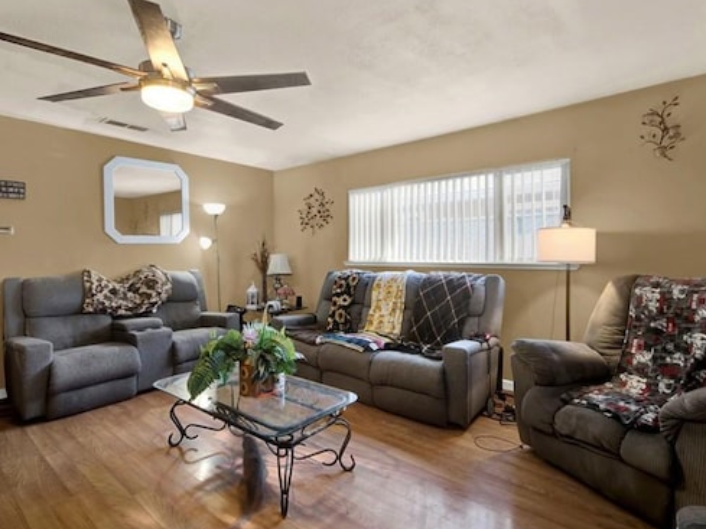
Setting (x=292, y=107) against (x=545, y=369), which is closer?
(x=545, y=369)

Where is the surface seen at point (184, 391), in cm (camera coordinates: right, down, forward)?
(-102, 77, 239)

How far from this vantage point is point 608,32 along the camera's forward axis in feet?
6.88

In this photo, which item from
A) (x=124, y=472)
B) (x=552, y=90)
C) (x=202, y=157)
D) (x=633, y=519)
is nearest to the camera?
(x=633, y=519)

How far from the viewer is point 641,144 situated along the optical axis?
2823 mm

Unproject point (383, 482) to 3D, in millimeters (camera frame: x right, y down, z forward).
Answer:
(159, 1153, 2118)

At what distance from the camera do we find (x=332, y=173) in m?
4.77

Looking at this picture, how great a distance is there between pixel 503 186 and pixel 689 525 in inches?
109

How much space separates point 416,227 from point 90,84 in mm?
2942

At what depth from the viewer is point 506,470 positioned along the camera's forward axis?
7.31 feet

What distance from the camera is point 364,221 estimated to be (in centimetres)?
450

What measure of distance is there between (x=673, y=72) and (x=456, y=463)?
2.81m

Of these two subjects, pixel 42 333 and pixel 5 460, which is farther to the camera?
pixel 42 333

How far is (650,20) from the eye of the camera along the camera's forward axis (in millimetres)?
1999

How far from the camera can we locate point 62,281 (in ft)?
11.2

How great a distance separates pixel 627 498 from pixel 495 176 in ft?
8.15

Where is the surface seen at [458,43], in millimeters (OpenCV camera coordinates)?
(580, -1221, 2184)

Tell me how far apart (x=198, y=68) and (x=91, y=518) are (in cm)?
244

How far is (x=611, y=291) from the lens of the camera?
2.64 meters

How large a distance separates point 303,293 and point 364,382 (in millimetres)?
2200

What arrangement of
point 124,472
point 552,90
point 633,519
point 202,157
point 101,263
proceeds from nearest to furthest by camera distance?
point 633,519
point 124,472
point 552,90
point 101,263
point 202,157

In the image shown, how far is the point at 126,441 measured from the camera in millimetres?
2544

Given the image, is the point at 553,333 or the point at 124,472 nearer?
the point at 124,472
